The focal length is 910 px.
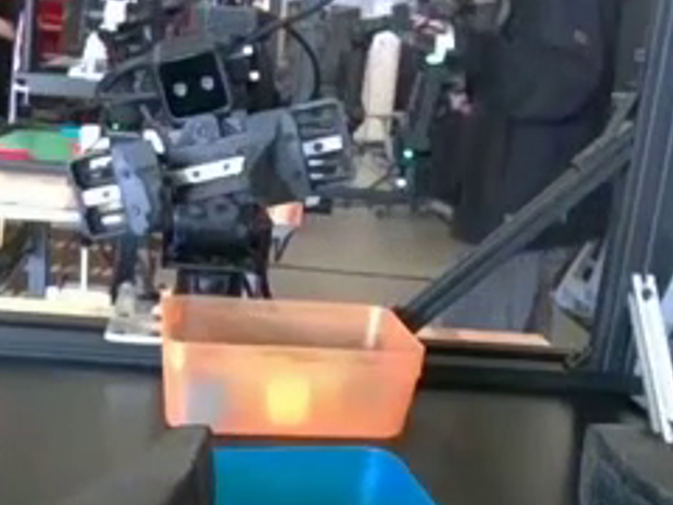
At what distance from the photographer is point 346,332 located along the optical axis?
29.26 inches

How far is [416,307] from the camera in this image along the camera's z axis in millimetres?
793

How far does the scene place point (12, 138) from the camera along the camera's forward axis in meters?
2.085

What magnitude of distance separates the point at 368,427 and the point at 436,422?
6.8 centimetres

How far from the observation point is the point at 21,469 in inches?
21.29

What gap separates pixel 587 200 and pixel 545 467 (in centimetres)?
29.5

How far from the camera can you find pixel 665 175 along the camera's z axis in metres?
0.770

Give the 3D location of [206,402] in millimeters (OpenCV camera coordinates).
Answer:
(-89, 103, 617)

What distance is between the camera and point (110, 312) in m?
0.823

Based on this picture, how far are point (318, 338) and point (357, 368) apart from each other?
4.55 inches

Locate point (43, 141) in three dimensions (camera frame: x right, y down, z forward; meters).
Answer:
(-0.663, -0.248, 2.066)

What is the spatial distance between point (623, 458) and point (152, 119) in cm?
53.1

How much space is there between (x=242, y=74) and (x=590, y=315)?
0.441 m

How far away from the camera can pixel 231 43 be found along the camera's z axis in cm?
60.0

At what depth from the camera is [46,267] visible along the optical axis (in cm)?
246.5

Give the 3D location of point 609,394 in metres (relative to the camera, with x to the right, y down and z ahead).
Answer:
(0.241, 0.126, 0.800)

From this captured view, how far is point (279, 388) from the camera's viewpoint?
623 mm
